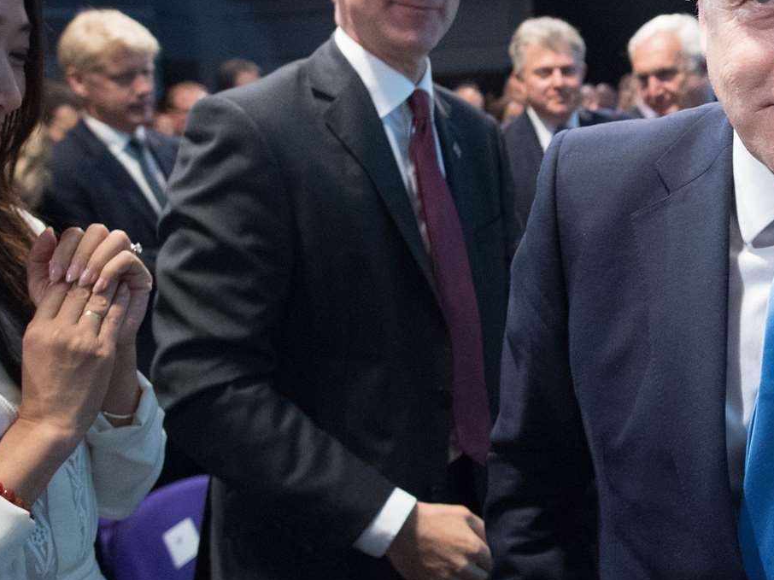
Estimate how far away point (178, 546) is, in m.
2.115
